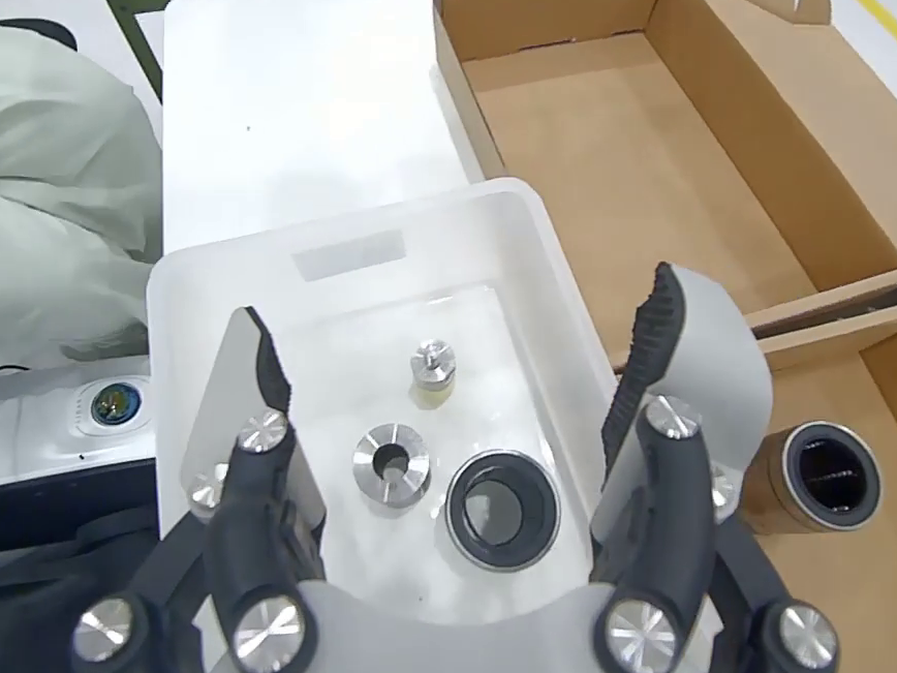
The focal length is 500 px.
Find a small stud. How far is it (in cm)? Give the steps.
Location: (432, 370)
Edges: (430, 340), (436, 391)
Apparent size = sqrt((436 - 430)^2 + (391 - 340)^2) = 51 px
Actual size: about 2.8 cm
Distance from the camera = focal length * actual size / apparent size = 500 * 2.8 / 51 = 27.5 cm
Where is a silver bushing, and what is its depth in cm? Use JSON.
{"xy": [391, 467], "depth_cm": 25.4}
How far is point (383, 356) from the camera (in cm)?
32.2
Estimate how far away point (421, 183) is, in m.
0.385
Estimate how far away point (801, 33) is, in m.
0.505
